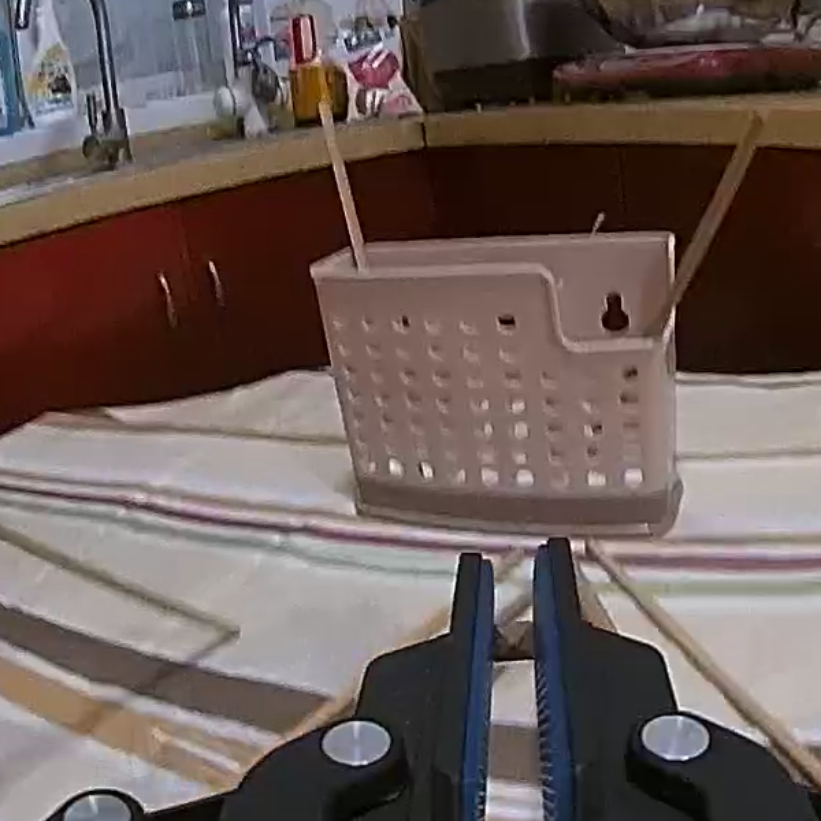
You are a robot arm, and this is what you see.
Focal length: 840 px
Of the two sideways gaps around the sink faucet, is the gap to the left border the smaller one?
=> yes
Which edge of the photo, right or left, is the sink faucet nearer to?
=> left
